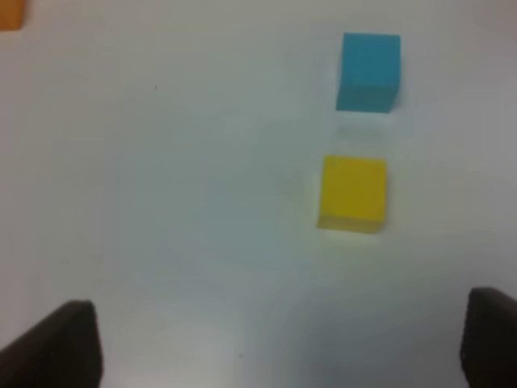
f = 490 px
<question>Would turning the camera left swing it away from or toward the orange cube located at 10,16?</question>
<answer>Toward.</answer>
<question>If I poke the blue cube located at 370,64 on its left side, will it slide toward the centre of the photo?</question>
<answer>No.</answer>
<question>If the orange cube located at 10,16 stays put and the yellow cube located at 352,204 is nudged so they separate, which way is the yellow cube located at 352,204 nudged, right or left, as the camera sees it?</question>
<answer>Right.</answer>
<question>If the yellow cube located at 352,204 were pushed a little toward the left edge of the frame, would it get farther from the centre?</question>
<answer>No.</answer>
